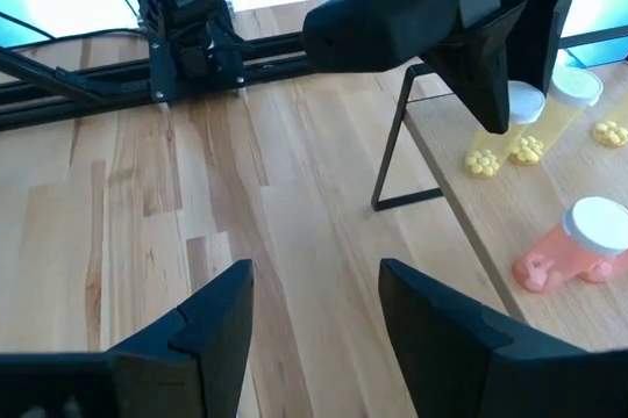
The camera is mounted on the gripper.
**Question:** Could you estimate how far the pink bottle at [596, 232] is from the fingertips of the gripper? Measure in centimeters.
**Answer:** 13.3cm

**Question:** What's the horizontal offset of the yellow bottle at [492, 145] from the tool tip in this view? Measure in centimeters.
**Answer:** right: 11.8cm

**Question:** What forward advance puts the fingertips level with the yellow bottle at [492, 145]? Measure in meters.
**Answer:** 0.138m

